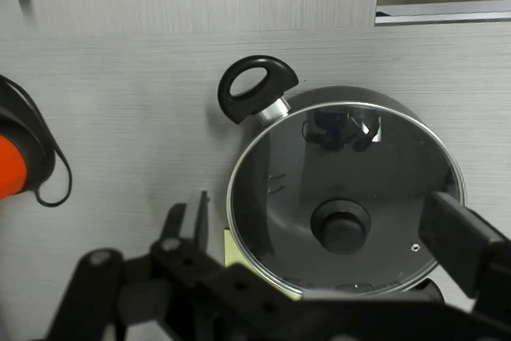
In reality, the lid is 247 millimeters wide.
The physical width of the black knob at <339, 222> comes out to 57 millimeters.
